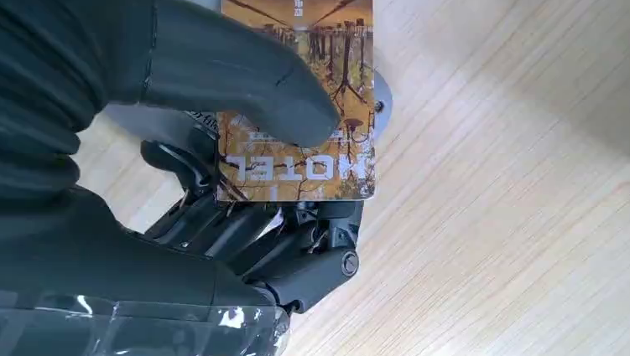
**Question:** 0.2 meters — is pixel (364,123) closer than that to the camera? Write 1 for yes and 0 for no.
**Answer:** 1

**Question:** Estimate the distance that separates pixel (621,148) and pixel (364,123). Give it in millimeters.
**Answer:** 203 millimeters

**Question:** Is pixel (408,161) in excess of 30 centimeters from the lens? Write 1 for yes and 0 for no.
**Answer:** 0

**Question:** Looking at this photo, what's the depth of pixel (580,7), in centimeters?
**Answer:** 18.4 centimeters

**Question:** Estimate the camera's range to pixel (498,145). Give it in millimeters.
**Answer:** 207 millimeters

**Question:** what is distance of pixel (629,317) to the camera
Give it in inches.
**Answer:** 11.2 inches

